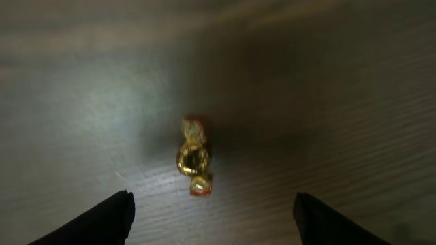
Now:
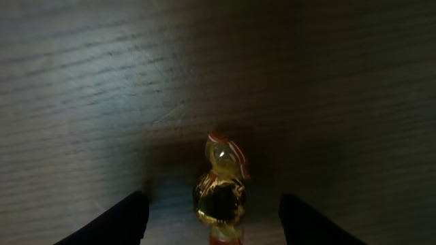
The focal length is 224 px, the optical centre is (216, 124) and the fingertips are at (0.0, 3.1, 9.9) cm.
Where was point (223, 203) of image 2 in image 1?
[194, 159]
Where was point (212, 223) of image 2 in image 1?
[189, 175]
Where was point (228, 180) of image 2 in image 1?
[195, 145]
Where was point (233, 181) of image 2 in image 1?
[198, 145]
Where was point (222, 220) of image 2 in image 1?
[194, 170]
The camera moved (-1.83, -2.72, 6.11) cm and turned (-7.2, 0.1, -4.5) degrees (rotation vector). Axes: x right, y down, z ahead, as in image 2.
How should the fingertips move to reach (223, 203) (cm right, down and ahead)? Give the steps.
Same point in image 1: (194, 159)
Lens distortion: small
Without the rotation = (194, 159) rotated by (7.2, -0.1, 4.5) degrees = (192, 129)
Shift in y = 129 - 203 = -74 px
Pixels from centre = 129 - 124 = 5 px
Depth = (focal length × move down - pixels from centre × move ahead) / shift = (224 × (-2.72) - 5 × 6.11) / (-74) = (-609.28 - 30.55) / (-74) = -639.83 / (-74) = 8.6 cm
Right of the camera = (x - centre x) × depth / focal length = (223 - 216) × 8.6 / 224 = 0.3 cm
Down from the camera = (y - centre y) × depth / focal length = (203 - 124) × 8.6 / 224 = 3.0 cm
From the fingertips = (right, down, depth) - fingertips = (0.3, 3.0, 8.6) - (0.0, 3.1, 9.9) = (0.3, -0.1, -1.3) cm
Between the fingers? yes
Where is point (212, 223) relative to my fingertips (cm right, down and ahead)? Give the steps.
Same point in image 1: (189, 175)
Lens distortion: small
Without the rotation = (189, 175) rotated by (7.2, -0.1, 4.5) degrees = (186, 144)
Shift in y = 144 - 223 = -79 px
Pixels from centre = 144 - 124 = 20 px
Depth = (focal length × move down - pixels from centre × move ahead) / shift = (224 × (-2.72) - 20 × 6.11) / (-79) = (-609.28 - 122.2) / (-79) = -731.48 / (-79) = 9.3 cm
Right of the camera = (x - centre x) × depth / focal length = (212 - 216) × 9.3 / 224 = -0.2 cm
Down from the camera = (y - centre y) × depth / focal length = (223 - 124) × 9.3 / 224 = 4.1 cm
From the fingertips = (right, down, depth) - fingertips = (-0.2, 4.1, 9.3) - (0.0, 3.1, 9.9) = (-0.2, 1.0, -0.6) cm
Between the fingers? yes
